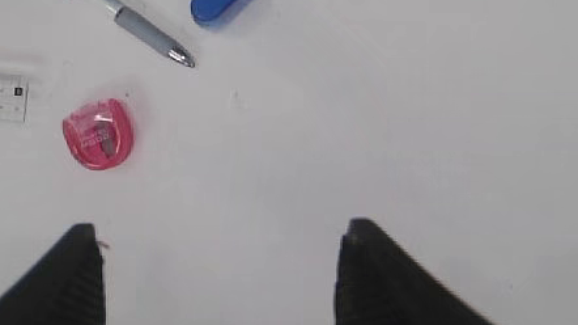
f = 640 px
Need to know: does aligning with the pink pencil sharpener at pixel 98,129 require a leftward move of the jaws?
Yep
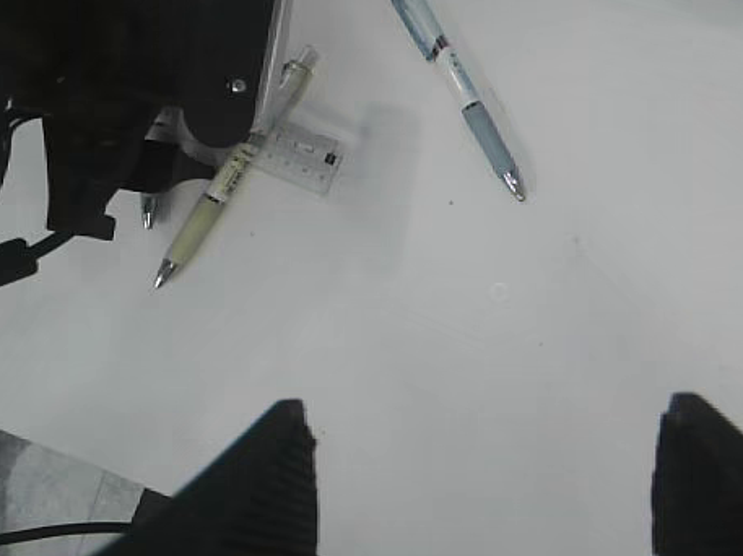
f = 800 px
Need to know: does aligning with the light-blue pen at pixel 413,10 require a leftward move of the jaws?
Yep
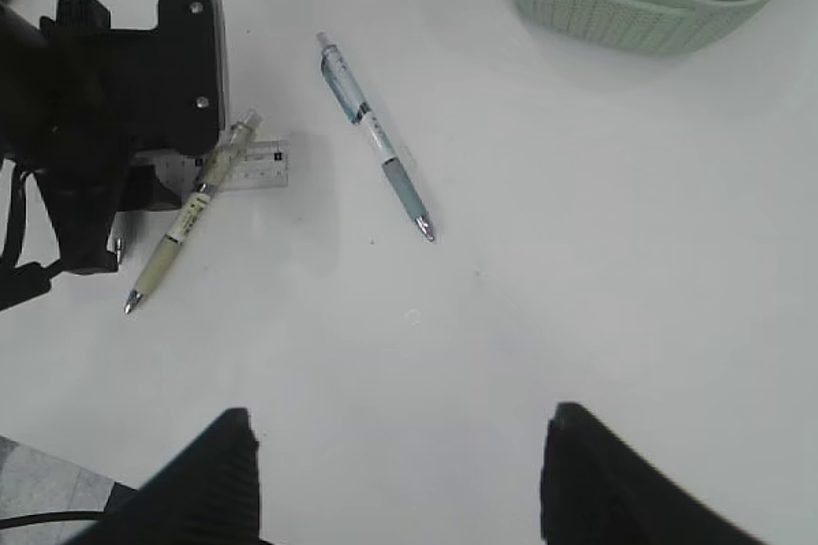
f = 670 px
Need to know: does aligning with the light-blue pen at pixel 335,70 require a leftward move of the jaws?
Yep
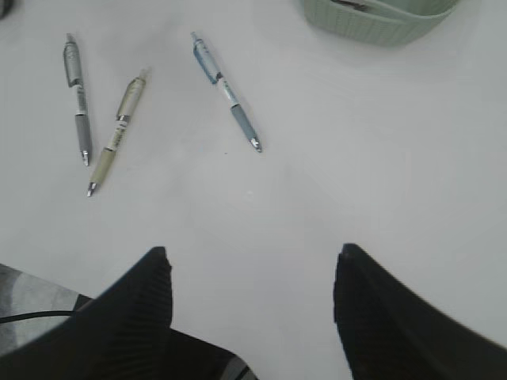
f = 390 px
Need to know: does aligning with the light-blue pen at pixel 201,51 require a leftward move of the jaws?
Yep
